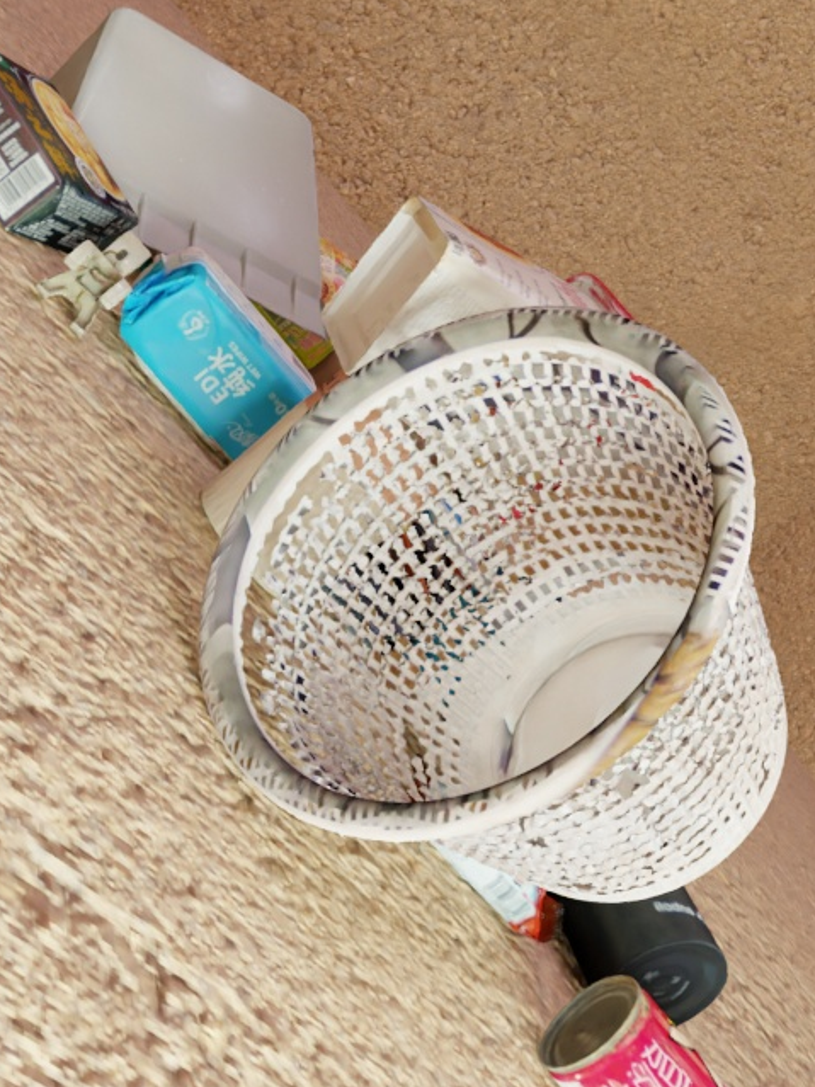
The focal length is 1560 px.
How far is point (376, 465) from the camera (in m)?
1.002
